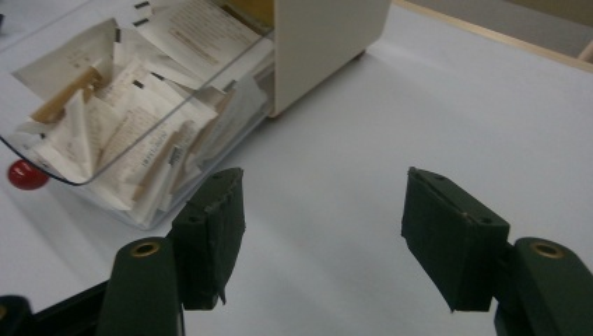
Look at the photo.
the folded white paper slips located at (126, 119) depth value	166 mm
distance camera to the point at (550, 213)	201 mm
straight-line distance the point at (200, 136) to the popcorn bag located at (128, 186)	popcorn bag not visible
